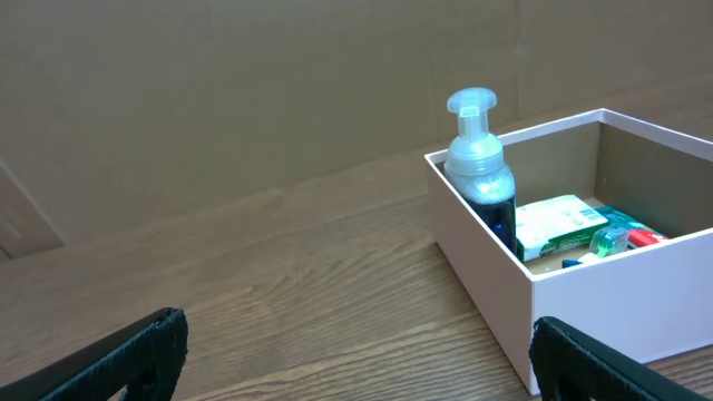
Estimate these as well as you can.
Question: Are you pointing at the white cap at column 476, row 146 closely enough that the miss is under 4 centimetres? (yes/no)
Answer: no

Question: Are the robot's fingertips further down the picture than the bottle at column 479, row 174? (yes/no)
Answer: Yes.

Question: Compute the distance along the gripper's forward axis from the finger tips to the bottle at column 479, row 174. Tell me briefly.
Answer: Estimated 18.7 centimetres.

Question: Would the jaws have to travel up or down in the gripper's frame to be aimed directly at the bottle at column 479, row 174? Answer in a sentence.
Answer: It's down in the gripper's frame.

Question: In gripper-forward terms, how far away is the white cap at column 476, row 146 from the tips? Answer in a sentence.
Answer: It's 19.3 centimetres.

